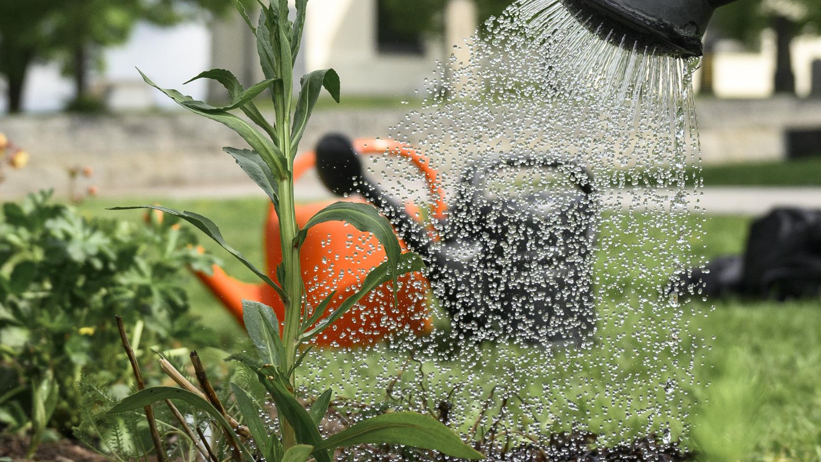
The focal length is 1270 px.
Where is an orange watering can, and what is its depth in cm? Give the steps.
Location: (342, 265)
Endpoints: (231, 312), (446, 208)
Size in the image = √((446 - 231)² + (312 - 208)²) = 239 px
Actual size ≈ 38.6 cm
Distance = focal length × actual size / size in the image = 1270 × 38.6 / 239 = 205.1 cm
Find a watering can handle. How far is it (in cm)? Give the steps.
Location: (387, 149)
Endpoints: (302, 154), (438, 178)
Size in the image = √((438 - 302)² + (178 - 154)²) = 138 px
Actual size ≈ 22.2 cm
Distance = focal length × actual size / size in the image = 1270 × 22.2 / 138 = 204.3 cm
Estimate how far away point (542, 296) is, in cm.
205.3
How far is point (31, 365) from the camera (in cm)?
269.7
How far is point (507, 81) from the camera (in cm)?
204.0
